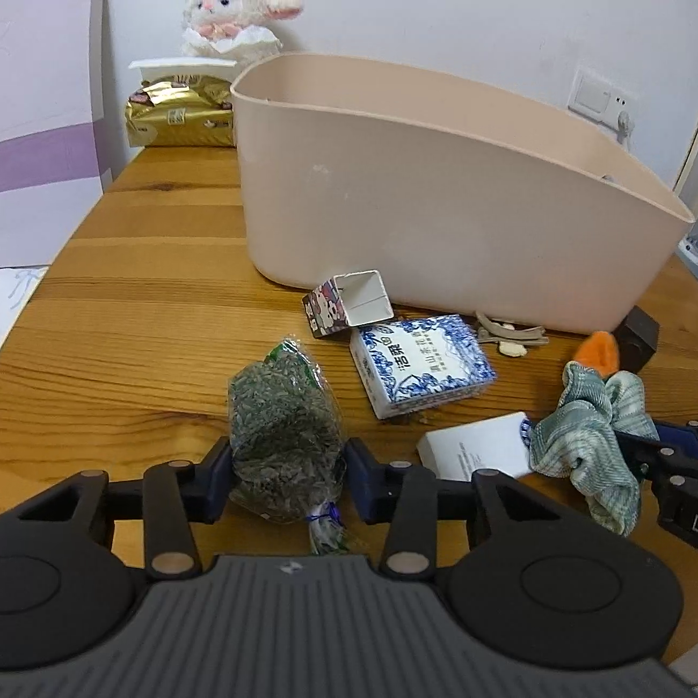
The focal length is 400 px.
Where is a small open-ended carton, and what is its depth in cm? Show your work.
Location: (347, 302)
Endpoints: (339, 275), (353, 328)
Span in pixels = √((353 − 339)² + (328 − 275)²) = 55 px
Physical span ≈ 2.4 cm
Distance = focal length × physical span / span in pixels = 400 × 2.4 / 55 = 17.5 cm
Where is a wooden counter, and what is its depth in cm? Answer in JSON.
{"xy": [140, 322], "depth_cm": 22.4}
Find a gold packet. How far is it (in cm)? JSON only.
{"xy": [176, 115], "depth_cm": 36.9}
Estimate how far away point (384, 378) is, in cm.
17.8
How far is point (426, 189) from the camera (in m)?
0.163
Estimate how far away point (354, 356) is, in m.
0.205
